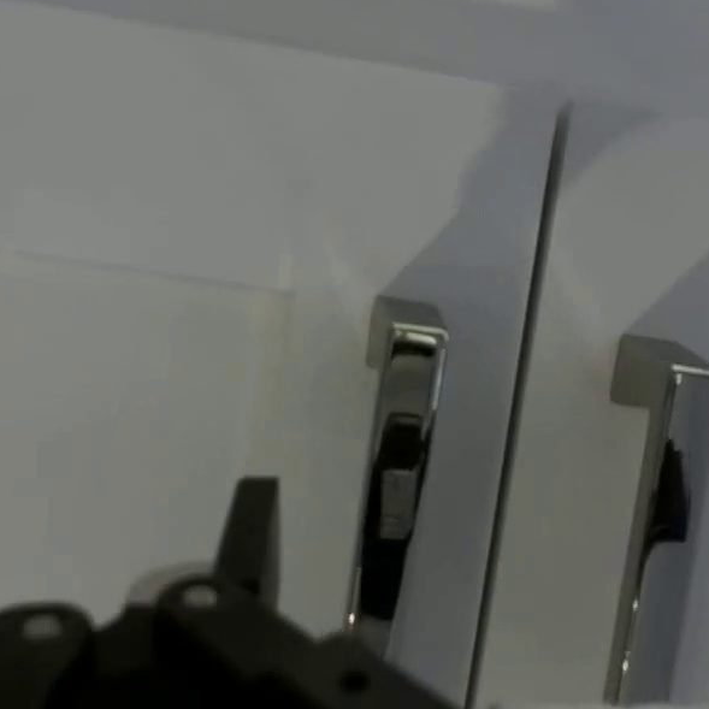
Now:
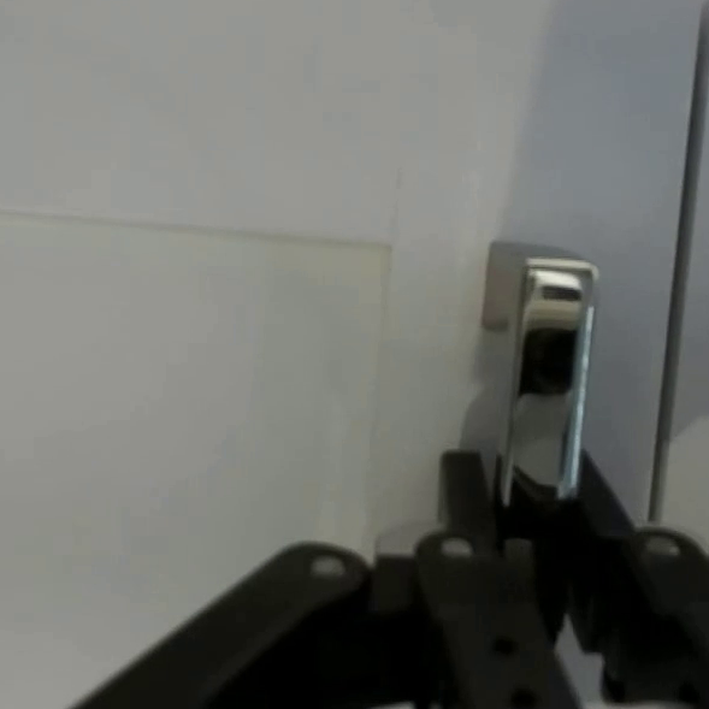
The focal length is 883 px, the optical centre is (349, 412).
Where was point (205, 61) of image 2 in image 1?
[143, 122]
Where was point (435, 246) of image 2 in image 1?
[330, 291]
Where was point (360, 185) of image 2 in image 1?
[270, 237]
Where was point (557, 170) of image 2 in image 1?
[435, 235]
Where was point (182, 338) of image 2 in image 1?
[112, 356]
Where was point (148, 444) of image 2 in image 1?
[79, 444]
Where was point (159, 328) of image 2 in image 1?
[93, 346]
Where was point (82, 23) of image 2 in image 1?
[38, 81]
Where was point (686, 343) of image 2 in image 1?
[532, 385]
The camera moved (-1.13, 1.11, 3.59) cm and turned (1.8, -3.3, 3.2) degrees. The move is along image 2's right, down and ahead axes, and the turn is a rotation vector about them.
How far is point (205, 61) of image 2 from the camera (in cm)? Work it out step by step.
Same point in image 1: (143, 122)
Lens distortion: small
With the camera's turn undone = (143, 122) rotated by (-1.8, 3.3, -3.2) degrees = (183, 166)
Disparity in y = 166 - 61 = 105 px
Pixels from centre = 166 - 412 = -246 px
Depth = (focal length · move down - pixels from centre · move ahead) / disparity = (883 · 1.11 - (-246) · 3.59) / 105 = (980.13 - (-883.14)) / 105 = 1863.27 / 105 = 17.7 cm
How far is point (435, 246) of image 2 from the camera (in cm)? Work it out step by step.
Same point in image 1: (330, 291)
Lens distortion: small
With the camera's turn undone = (330, 291) rotated by (-1.8, 3.3, -3.2) degrees = (375, 319)
Disparity in y = 319 - 246 = 73 px
Pixels from centre = 319 - 412 = -93 px
Depth = (focal length · move down - pixels from centre · move ahead) / disparity = (883 · 1.11 - (-93) · 3.59) / 73 = (980.13 - (-333.87)) / 73 = 1314 / 73 = 18.0 cm
